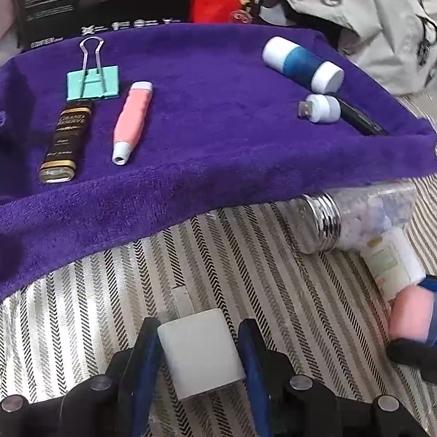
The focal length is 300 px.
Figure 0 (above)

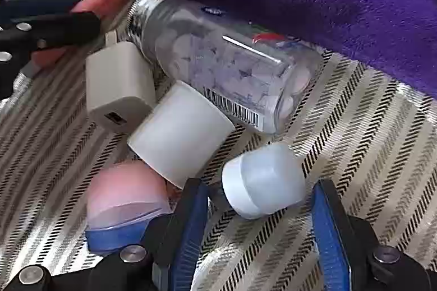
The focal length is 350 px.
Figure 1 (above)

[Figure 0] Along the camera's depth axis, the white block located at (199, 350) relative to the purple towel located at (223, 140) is closer.
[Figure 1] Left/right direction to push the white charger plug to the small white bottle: right.
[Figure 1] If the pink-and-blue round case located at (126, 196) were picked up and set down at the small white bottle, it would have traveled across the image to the right.
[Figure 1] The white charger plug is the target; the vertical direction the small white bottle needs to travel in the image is up.
